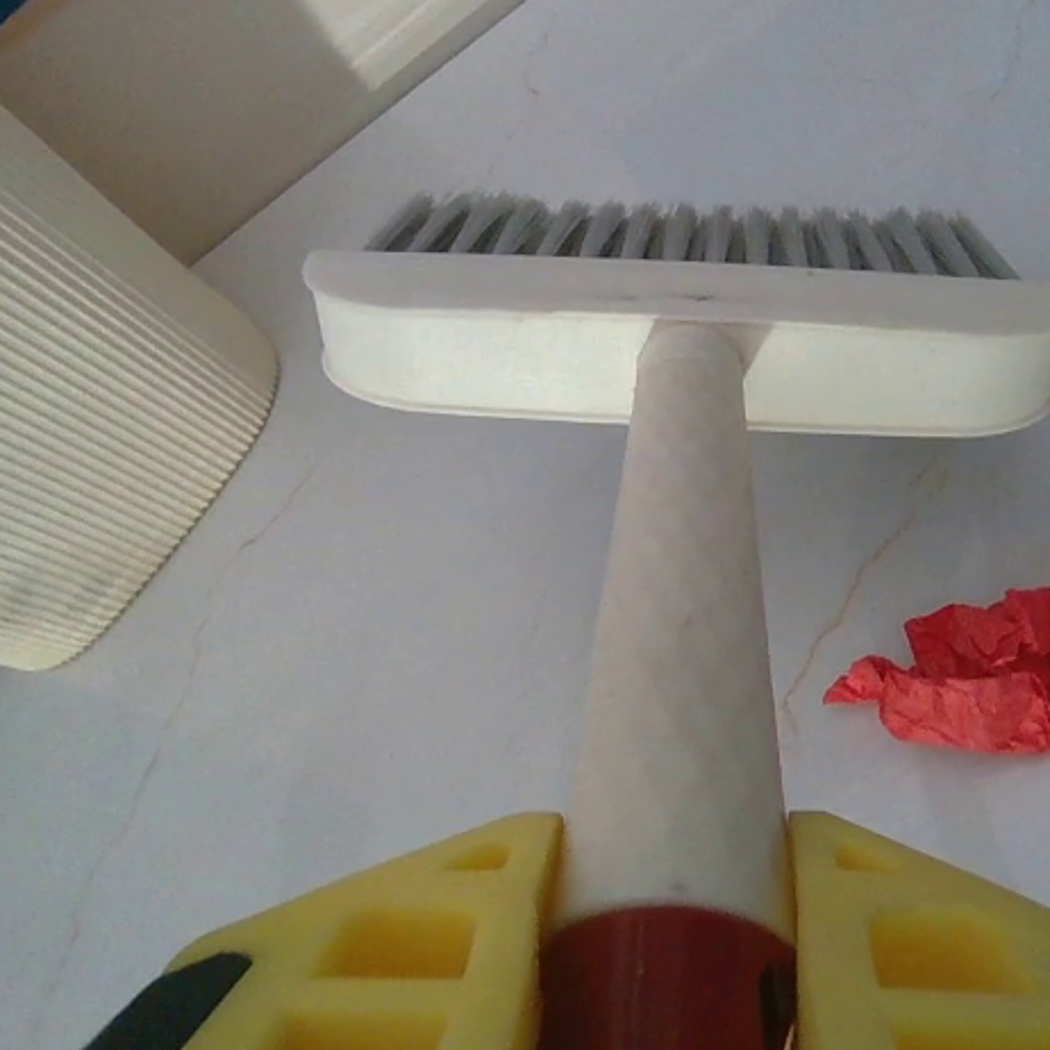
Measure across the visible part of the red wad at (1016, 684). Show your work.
True span ≈ 3.6 cm
Endpoints: (990, 605), (1040, 754)
Apparent span = √((1040 − 990)² + (754 − 605)²) = 157 px
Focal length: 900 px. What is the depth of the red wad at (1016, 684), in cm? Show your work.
Depth = focal length × true span ÷ apparent span = 900 × 3.6 ÷ 157 = 20.6 cm
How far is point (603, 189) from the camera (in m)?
0.379
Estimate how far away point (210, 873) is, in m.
0.314
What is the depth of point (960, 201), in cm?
29.4
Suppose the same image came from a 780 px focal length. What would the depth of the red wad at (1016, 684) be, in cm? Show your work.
Depth = focal length × true span ÷ apparent span = 780 × 3.6 ÷ 157 = 17.9 cm
